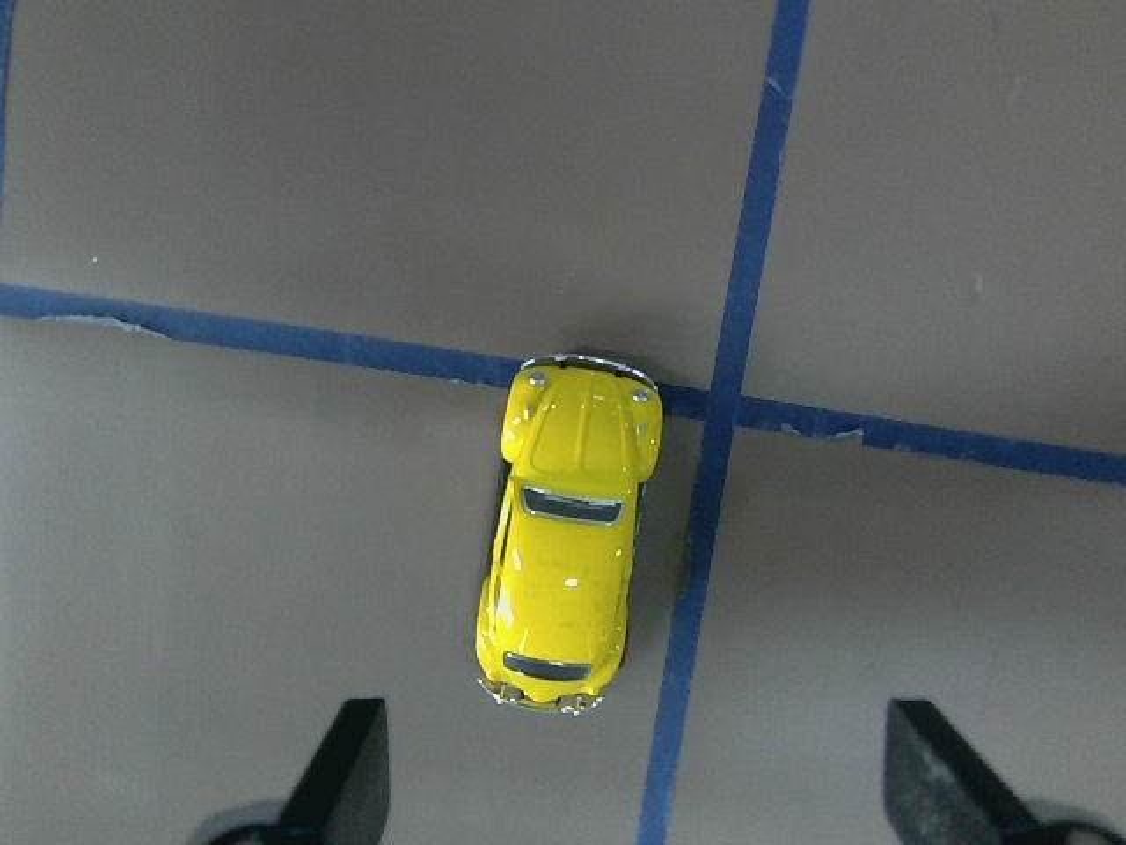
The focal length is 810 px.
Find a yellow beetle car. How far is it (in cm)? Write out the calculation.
Location: (581, 439)
Edge pixels: (498, 523), (632, 543)
Apparent size = sqrt((632 - 498)**2 + (543 - 523)**2) = 135 px
Real size ~ 4.0 cm
Depth = focal length * real size / apparent size = 810 * 4.0 / 135 = 24.0 cm
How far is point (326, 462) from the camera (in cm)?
25.6
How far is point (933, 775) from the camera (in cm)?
12.6
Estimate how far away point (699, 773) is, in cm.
27.1
